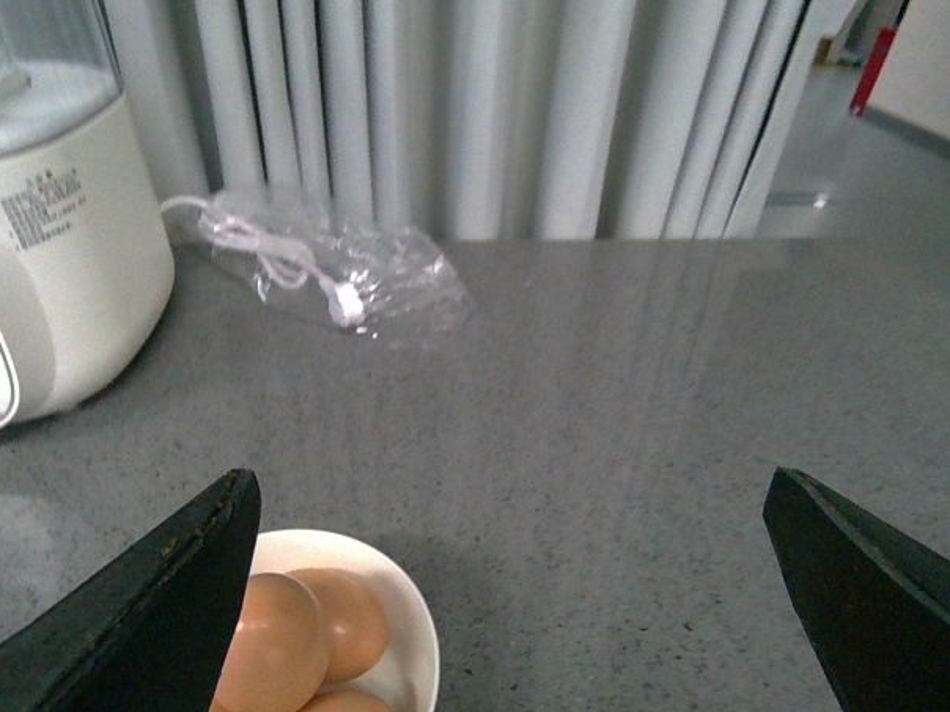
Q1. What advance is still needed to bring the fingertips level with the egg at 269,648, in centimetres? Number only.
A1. 5

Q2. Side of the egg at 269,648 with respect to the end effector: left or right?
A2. left

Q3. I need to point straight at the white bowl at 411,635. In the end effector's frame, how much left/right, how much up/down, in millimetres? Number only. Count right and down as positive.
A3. [-22, 146]

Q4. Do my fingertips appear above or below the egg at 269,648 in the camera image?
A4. above

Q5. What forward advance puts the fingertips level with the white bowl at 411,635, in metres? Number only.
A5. 0.08

